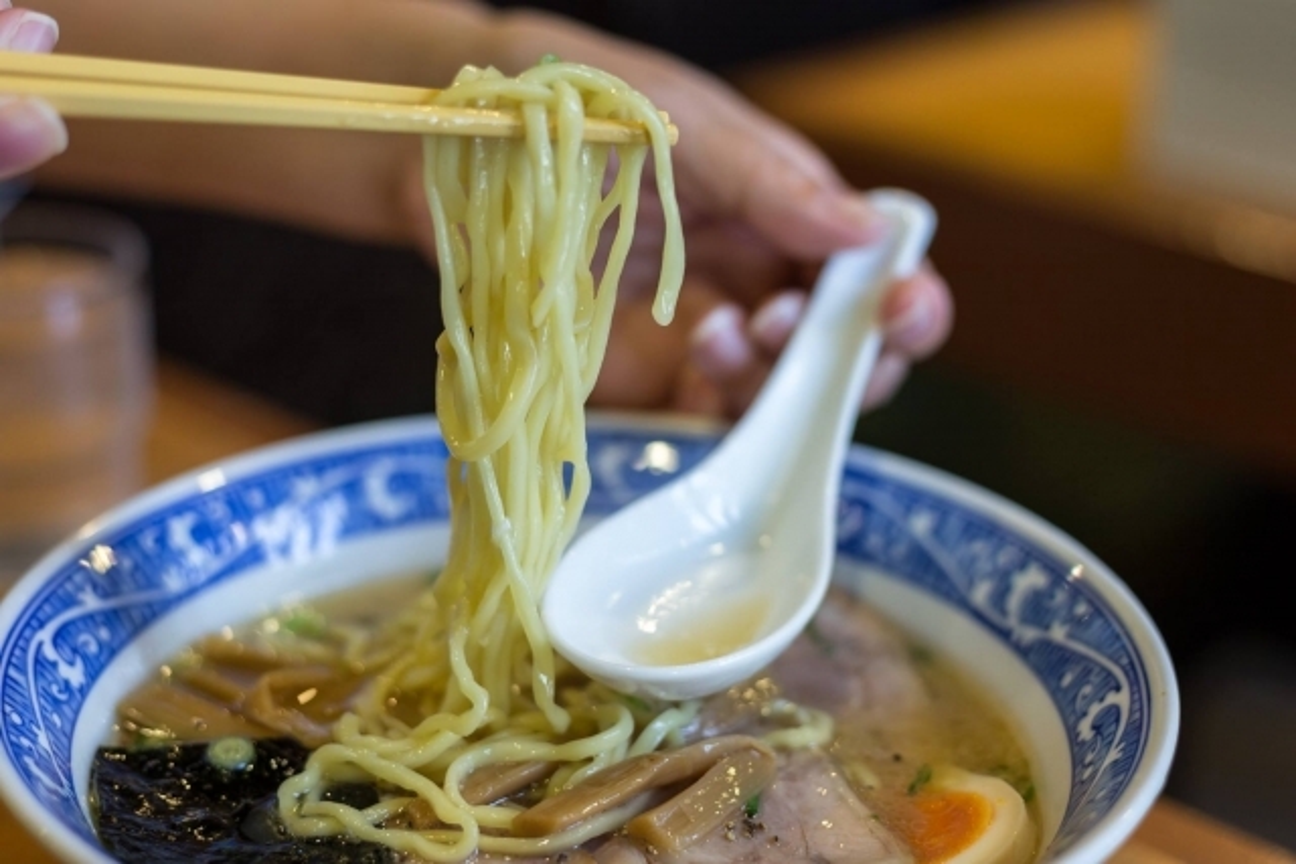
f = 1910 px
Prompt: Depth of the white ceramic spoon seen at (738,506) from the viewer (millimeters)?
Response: roughly 411 mm

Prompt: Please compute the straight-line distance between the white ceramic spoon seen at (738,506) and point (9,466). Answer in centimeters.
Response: roughly 17.5 cm

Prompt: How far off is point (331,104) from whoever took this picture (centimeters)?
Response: roughly 32.5 cm

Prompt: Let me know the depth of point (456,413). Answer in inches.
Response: roughly 14.4 in

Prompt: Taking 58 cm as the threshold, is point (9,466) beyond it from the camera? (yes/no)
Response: no

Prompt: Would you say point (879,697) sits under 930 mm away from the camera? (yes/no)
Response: yes

